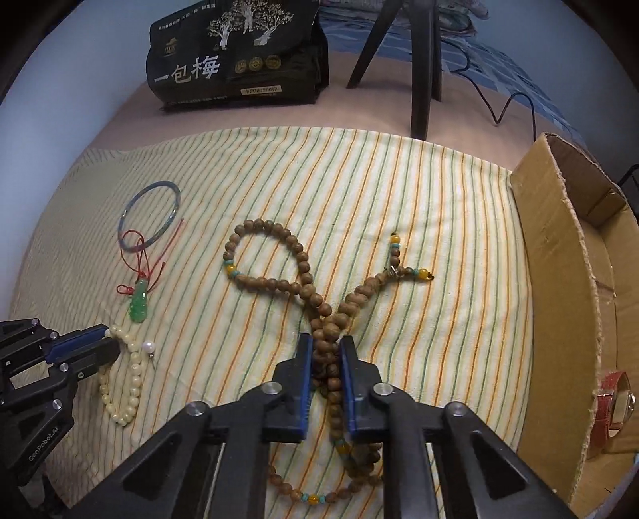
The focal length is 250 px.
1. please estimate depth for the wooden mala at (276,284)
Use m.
About 0.131 m.
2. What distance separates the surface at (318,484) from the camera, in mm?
About 94 mm.
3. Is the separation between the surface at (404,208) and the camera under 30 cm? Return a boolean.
True
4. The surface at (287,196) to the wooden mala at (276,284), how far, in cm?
About 6.4 cm.
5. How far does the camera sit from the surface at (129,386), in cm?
About 11.4 cm.
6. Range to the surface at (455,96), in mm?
About 226 mm.
